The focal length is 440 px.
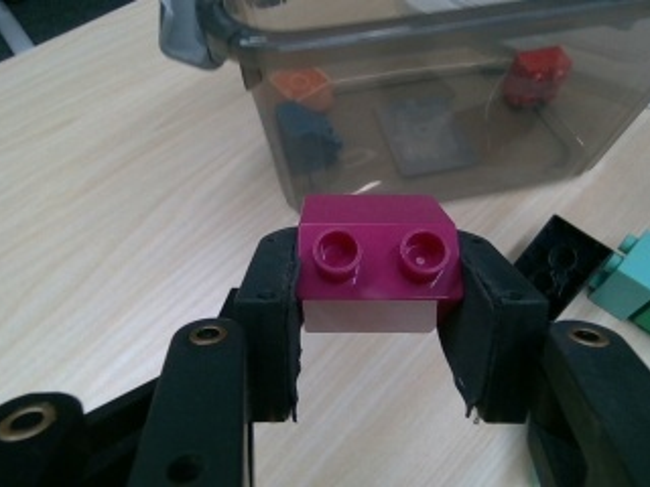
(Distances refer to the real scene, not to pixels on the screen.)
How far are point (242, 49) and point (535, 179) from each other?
0.193m

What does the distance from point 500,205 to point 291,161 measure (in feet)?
0.438

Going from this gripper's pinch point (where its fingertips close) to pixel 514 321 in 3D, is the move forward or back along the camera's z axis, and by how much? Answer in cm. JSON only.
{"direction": "back", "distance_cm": 3.9}

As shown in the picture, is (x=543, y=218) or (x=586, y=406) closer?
(x=586, y=406)

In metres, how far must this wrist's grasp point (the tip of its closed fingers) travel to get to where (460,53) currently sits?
0.103

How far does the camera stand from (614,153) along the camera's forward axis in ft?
0.927

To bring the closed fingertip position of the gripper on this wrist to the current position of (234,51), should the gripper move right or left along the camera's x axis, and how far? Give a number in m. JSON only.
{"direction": "left", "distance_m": 0.042}

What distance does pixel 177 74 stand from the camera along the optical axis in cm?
35.0

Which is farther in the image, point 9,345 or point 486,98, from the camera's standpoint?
point 9,345

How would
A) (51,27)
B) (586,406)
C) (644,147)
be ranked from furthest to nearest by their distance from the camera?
(51,27) → (644,147) → (586,406)

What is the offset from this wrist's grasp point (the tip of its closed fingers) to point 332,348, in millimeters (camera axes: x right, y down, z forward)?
(-8, 45, 108)

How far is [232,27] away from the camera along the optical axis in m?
0.151

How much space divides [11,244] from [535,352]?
296mm

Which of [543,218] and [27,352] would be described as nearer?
[27,352]

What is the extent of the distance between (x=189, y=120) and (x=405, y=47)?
212 millimetres

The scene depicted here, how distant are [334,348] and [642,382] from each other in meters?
0.169

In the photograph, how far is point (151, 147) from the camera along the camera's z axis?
12.03 inches

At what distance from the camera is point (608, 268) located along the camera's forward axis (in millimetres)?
211

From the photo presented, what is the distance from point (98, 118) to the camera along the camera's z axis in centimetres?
32.5

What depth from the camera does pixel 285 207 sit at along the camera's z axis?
271 mm

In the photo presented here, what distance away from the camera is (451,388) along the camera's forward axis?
20.7 centimetres

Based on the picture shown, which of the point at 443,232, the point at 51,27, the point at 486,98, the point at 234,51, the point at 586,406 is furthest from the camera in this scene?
the point at 51,27

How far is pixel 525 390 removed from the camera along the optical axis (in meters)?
0.076

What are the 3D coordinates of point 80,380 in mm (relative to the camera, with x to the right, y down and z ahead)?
(-121, 68, 219)

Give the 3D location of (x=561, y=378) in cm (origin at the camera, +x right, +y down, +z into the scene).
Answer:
(3.6, 2.0, 6.5)

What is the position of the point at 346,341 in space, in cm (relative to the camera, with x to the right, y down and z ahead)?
(1.1, 5.0, 22.2)
